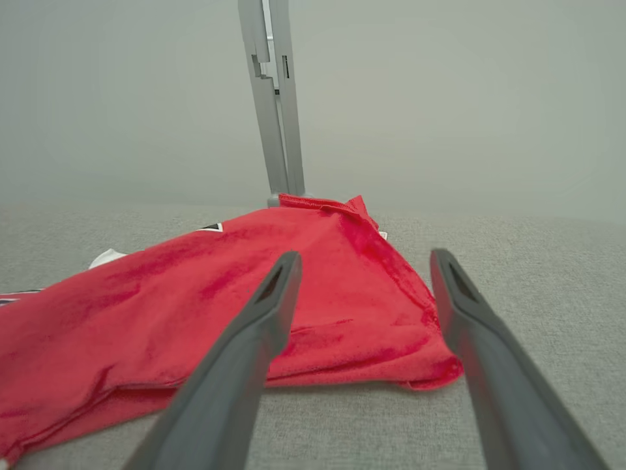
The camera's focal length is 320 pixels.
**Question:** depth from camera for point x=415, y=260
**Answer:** 0.283 m

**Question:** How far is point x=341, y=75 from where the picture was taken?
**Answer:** 0.546 m

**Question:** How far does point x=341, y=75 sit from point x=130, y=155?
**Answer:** 0.476 m

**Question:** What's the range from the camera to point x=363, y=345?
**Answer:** 0.190 m

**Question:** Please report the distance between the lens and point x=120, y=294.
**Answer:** 0.219 m

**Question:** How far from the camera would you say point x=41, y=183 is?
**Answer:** 0.813 m

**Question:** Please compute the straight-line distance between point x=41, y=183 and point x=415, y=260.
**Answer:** 0.910 m

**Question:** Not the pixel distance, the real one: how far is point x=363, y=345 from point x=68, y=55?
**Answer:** 0.756 m

